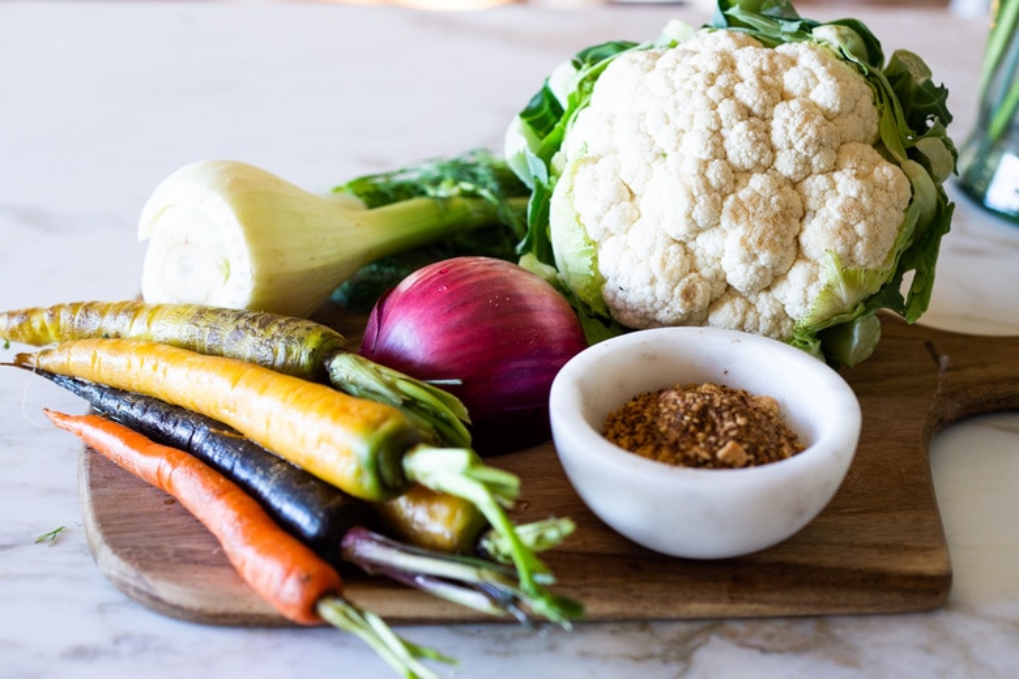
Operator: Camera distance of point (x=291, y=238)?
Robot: 67.4 centimeters
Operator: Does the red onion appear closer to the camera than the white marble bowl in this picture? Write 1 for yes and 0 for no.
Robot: 0
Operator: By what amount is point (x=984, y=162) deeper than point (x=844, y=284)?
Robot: 20.6 centimeters
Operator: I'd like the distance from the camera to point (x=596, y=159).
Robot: 65.5 centimeters
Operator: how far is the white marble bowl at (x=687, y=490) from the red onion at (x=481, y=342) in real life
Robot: 12.3 centimeters
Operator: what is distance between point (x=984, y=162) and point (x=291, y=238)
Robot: 38.7 centimeters
